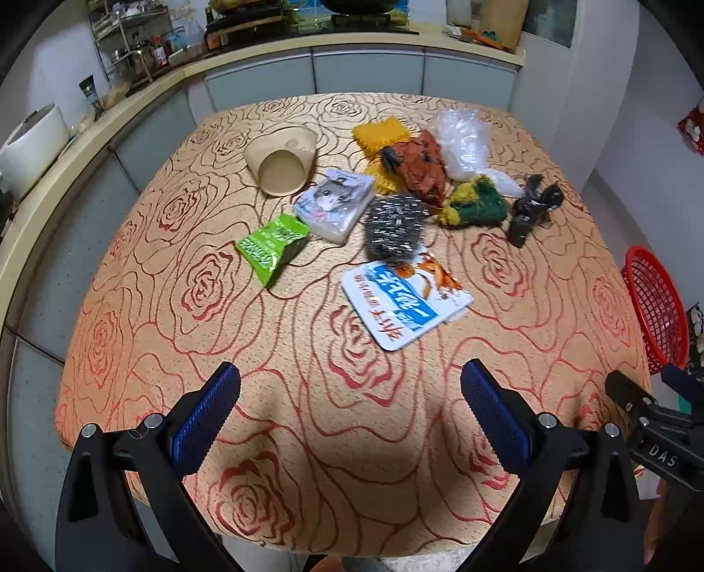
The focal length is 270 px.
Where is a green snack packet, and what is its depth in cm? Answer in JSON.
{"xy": [272, 245], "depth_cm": 20.5}
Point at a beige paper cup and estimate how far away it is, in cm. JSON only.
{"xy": [280, 157], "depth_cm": 23.2}
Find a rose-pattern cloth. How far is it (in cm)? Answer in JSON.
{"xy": [348, 447], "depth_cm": 14.8}
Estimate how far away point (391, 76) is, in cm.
67.7
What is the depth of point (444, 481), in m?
0.131
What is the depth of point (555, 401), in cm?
14.8
